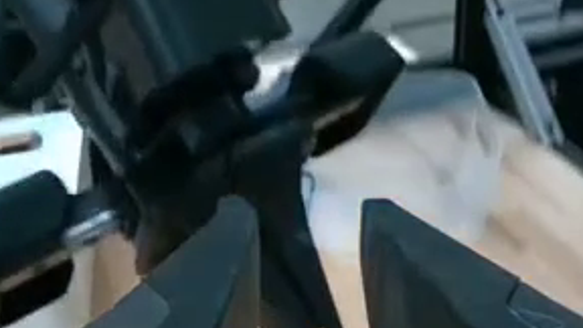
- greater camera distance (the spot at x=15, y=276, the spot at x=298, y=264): The spot at x=298, y=264.
